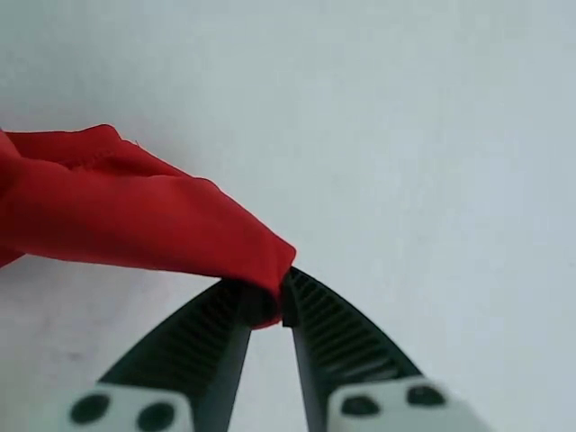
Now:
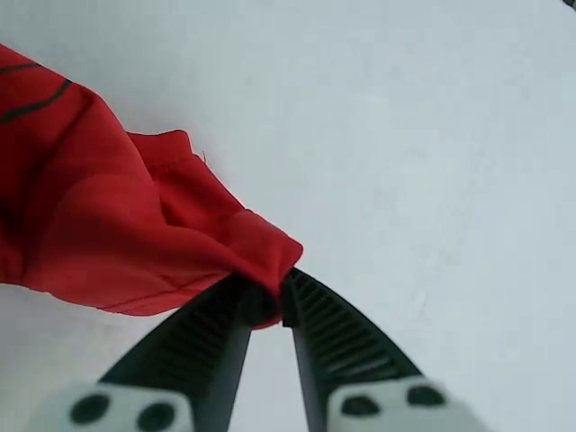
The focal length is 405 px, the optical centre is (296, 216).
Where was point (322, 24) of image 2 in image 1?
[253, 17]
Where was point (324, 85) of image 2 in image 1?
[264, 78]
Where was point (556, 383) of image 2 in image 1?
[554, 351]
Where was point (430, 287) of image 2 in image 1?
[404, 269]
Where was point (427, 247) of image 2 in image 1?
[395, 228]
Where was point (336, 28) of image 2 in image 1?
[268, 18]
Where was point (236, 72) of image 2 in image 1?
[170, 79]
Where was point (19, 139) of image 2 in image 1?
out of view
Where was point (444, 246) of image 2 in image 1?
[413, 225]
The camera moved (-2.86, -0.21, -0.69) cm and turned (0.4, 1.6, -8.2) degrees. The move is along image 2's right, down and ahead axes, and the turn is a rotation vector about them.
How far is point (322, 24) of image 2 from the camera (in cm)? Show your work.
In image 1: (253, 17)
Lens distortion: small
With the camera's turn undone = (253, 17) rotated by (-0.4, -1.6, 8.2) degrees = (270, 15)
Parallax in x = 270 - 322 = -52 px
Pixels from centre = 270 - 296 = -26 px
Depth = (focal length · move right - pixels from centre · move ahead) / parallax = (405 · (-2.86) - (-26) · (-0.69)) / (-52) = (-1158.3 - 17.94) / (-52) = -1176.24 / (-52) = 22.6 cm
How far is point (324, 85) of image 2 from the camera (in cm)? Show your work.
In image 1: (264, 78)
Lens distortion: small
With the camera's turn undone = (264, 78) rotated by (-0.4, -1.6, 8.2) degrees = (273, 77)
Parallax in x = 273 - 324 = -51 px
Pixels from centre = 273 - 296 = -23 px
Depth = (focal length · move right - pixels from centre · move ahead) / parallax = (405 · (-2.86) - (-23) · (-0.69)) / (-51) = (-1158.3 - 15.87) / (-51) = -1174.17 / (-51) = 23.0 cm
